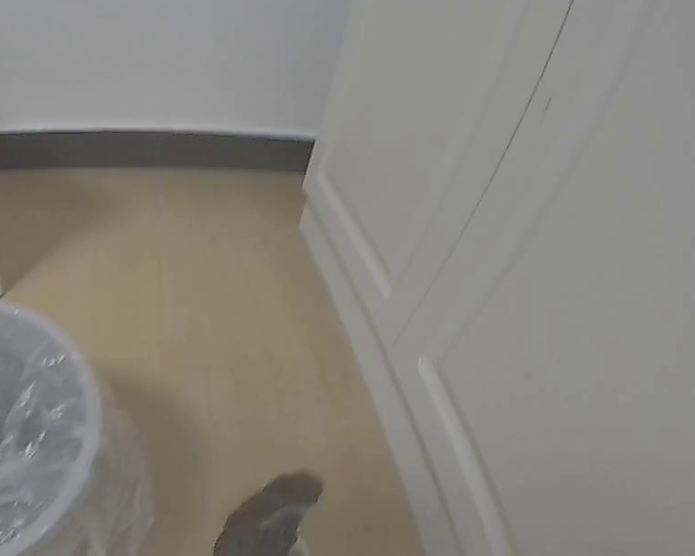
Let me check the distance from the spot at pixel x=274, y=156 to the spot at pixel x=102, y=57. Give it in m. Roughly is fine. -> ~0.43 metres.
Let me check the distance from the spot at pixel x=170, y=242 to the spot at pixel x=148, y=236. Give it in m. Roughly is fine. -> ~0.04 metres.
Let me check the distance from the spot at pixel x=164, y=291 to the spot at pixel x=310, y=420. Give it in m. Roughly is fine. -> ~0.30 metres.
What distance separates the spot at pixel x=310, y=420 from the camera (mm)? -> ~619 millimetres.
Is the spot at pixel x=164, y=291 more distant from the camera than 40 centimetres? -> Yes.
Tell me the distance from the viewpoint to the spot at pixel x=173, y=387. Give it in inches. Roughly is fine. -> ~23 inches.
